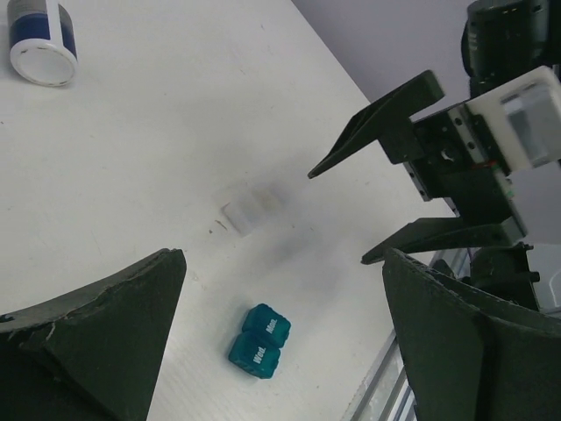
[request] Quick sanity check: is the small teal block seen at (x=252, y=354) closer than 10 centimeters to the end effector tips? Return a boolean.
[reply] False
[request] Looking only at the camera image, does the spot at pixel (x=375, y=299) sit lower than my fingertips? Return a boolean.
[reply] True
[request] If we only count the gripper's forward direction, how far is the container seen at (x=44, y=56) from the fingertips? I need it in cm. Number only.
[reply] 21.2
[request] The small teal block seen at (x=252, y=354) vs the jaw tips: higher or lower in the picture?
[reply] Lower
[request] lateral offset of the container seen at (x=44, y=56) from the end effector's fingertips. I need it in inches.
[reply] left: 8.3
